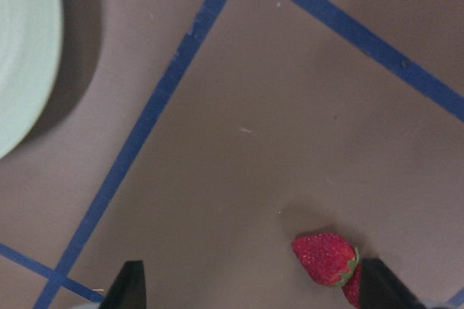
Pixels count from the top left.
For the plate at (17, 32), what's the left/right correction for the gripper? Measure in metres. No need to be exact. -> left by 0.12m
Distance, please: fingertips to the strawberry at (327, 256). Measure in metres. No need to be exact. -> 0.07m
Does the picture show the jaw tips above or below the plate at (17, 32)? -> below
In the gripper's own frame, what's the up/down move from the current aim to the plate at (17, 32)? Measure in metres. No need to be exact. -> up by 0.11m
